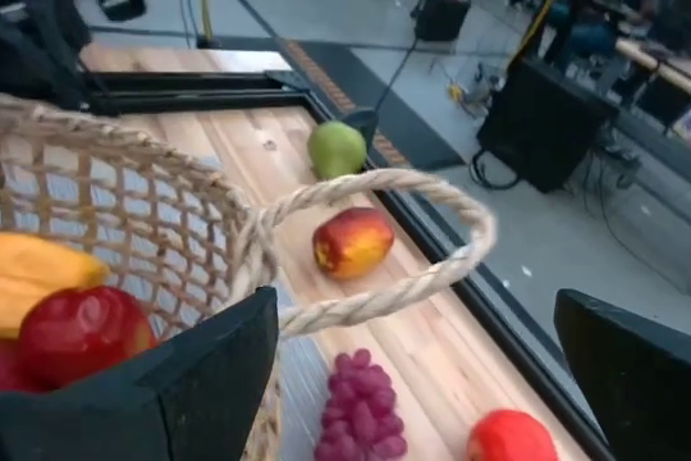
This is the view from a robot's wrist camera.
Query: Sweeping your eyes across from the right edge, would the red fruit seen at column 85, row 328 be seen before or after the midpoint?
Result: after
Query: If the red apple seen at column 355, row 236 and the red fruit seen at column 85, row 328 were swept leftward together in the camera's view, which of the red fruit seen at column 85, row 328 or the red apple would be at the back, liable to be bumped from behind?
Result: the red apple
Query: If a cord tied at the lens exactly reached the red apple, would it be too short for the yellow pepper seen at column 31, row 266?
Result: no
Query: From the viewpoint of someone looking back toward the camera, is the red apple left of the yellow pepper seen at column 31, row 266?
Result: yes
